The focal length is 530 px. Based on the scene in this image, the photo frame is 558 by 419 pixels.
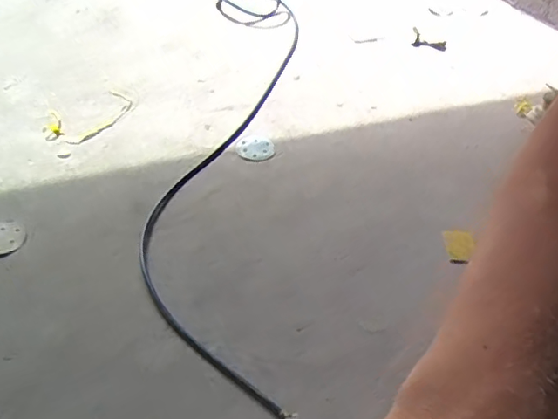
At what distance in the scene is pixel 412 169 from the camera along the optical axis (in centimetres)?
153.7

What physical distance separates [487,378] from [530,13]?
246.5 cm

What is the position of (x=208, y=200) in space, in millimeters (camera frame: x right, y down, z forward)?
(-176, -23, 1332)

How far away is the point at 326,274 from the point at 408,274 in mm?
192

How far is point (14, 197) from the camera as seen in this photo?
1.285 metres

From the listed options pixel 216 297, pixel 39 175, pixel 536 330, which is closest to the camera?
pixel 536 330

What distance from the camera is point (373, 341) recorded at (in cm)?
105.8

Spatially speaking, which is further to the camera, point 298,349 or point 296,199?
point 296,199

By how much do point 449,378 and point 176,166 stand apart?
1280 millimetres

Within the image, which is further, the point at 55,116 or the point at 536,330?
the point at 55,116

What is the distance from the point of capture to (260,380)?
997 mm

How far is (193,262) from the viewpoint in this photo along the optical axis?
3.924 ft

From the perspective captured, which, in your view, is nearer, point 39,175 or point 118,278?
point 118,278

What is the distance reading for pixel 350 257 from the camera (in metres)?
1.240

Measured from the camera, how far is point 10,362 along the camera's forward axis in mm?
1011

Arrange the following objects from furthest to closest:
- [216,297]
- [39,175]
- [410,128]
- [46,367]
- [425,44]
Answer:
[425,44], [410,128], [39,175], [216,297], [46,367]

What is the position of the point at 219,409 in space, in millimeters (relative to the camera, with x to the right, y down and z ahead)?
(-107, 358, 951)

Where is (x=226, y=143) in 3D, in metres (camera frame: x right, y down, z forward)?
(-0.148, -0.185, 1.494)

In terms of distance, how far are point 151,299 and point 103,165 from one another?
44.2 cm

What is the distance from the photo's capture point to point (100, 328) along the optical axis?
1.066 meters

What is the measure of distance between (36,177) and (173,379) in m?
0.683

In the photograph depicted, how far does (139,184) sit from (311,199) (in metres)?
0.445

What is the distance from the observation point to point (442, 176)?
150.9 cm
